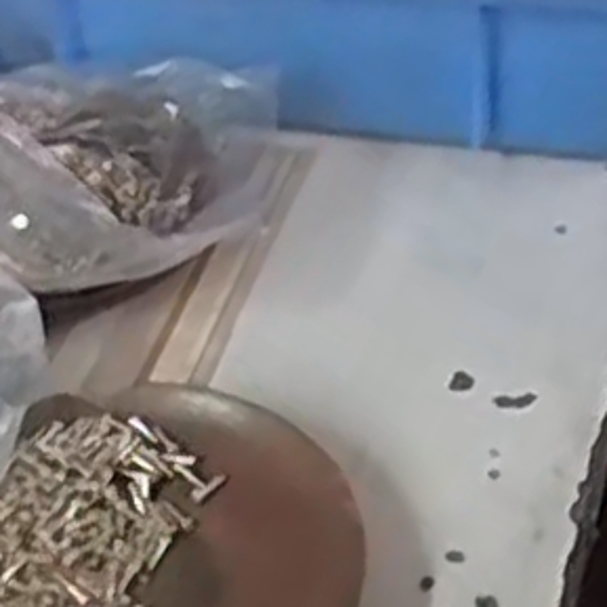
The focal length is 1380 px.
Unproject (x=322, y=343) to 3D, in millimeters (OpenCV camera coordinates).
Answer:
(5, 12, 412)

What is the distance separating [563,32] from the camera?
1.394 feet

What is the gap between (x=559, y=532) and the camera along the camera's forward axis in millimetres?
348

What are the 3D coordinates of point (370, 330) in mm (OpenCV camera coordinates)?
(20, 8, 418)

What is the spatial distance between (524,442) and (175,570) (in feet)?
0.330

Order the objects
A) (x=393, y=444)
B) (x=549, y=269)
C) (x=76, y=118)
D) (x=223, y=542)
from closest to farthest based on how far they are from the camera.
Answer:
1. (x=223, y=542)
2. (x=393, y=444)
3. (x=549, y=269)
4. (x=76, y=118)

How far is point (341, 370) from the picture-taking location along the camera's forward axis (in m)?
0.401

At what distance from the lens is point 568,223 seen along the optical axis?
1.463 ft

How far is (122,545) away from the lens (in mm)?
340

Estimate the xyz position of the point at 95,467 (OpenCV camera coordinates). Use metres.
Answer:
(-0.054, 0.042, 0.356)

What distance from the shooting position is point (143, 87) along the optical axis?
472mm

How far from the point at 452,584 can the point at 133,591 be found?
3.03 inches

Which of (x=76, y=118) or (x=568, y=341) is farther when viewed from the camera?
(x=76, y=118)

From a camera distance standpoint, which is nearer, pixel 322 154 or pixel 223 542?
pixel 223 542

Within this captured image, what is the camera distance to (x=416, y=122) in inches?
18.67

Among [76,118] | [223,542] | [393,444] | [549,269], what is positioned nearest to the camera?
[223,542]

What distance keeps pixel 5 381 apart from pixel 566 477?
0.486 ft

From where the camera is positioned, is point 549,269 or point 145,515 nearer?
point 145,515

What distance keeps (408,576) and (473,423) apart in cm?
5.6

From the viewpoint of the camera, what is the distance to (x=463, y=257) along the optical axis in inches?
17.36

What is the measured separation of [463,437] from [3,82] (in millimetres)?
220

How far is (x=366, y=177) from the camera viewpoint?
0.477m

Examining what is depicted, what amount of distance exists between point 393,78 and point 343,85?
0.019 m
